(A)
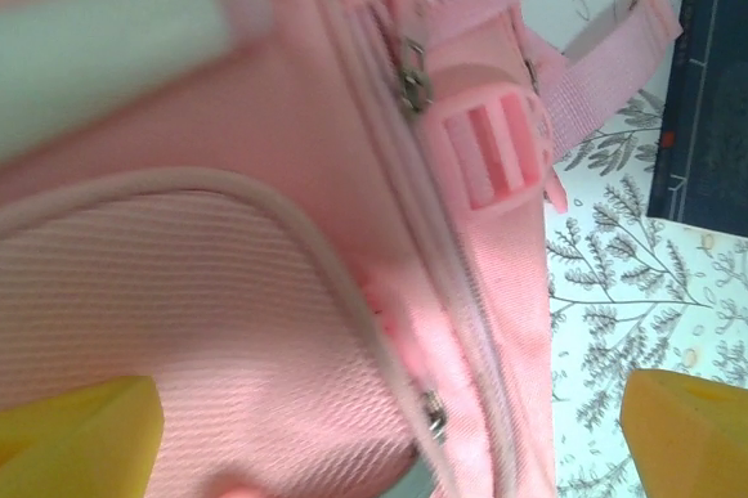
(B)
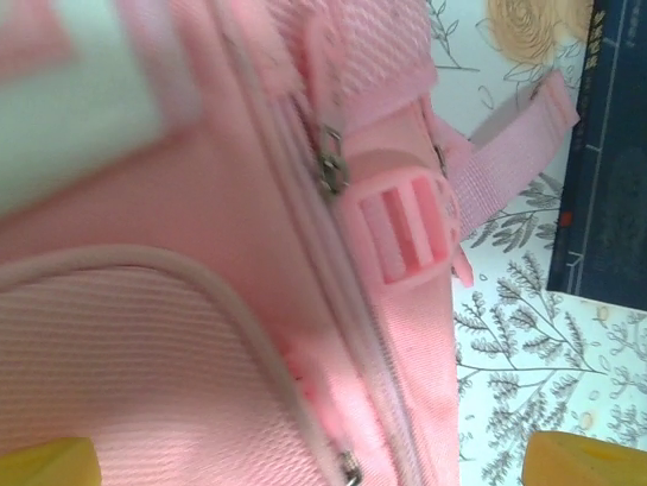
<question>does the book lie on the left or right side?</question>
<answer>right</answer>
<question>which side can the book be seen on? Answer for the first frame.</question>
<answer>right</answer>
